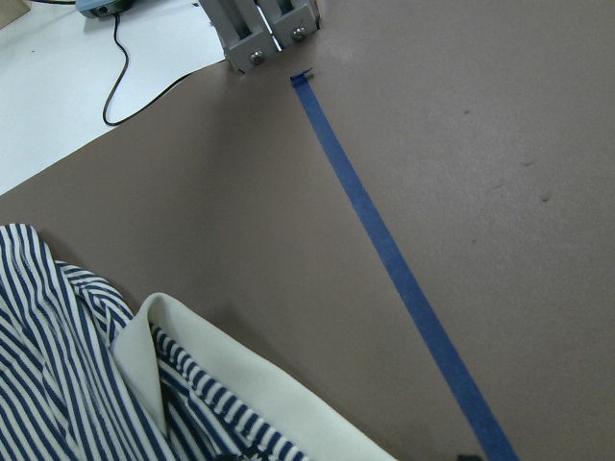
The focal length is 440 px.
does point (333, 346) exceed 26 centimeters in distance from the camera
No

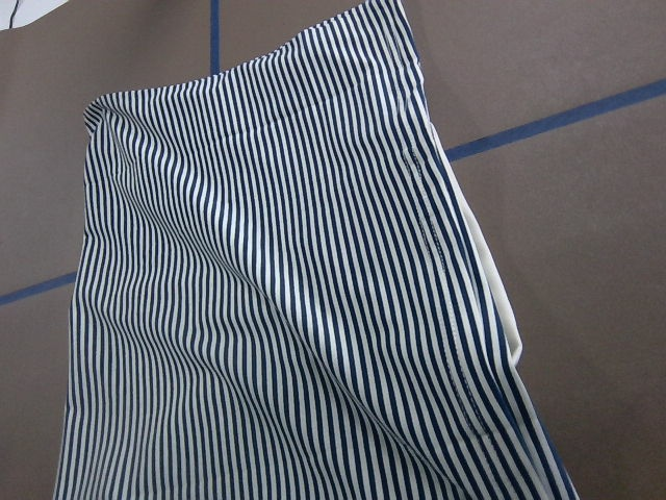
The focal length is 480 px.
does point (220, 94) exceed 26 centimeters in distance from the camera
Yes

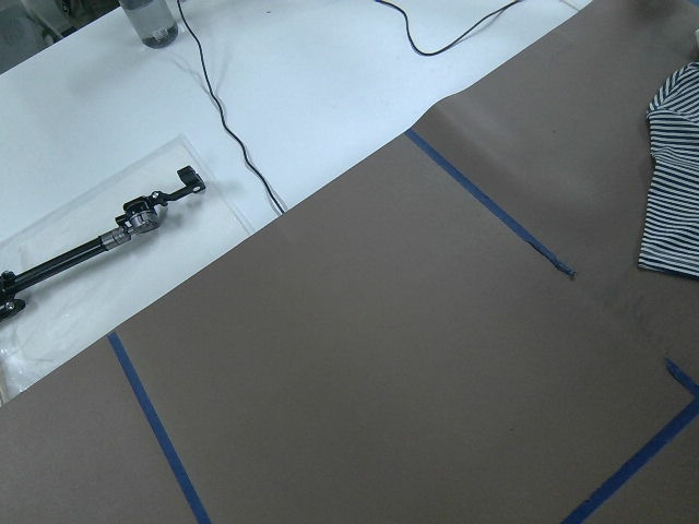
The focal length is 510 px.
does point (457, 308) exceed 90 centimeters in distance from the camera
No

